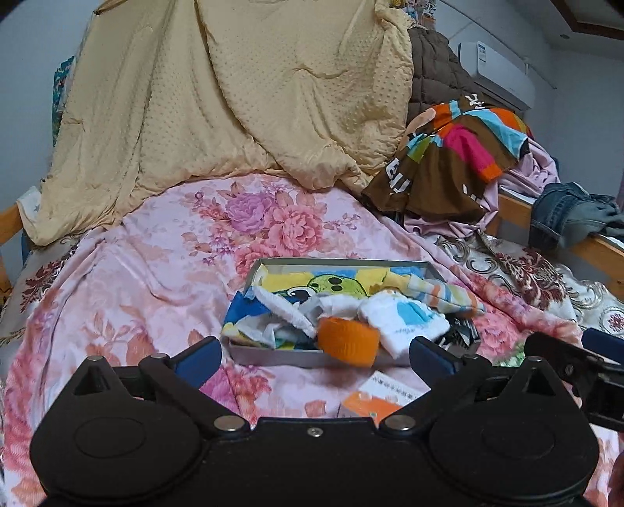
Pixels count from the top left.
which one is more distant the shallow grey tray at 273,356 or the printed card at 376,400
The shallow grey tray
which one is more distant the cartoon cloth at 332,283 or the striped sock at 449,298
The cartoon cloth
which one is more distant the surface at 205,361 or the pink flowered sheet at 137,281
The pink flowered sheet at 137,281
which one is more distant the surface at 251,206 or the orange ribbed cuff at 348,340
The surface at 251,206
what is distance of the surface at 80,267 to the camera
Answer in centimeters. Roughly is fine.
36 centimeters
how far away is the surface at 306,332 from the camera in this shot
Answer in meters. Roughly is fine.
0.37 meters
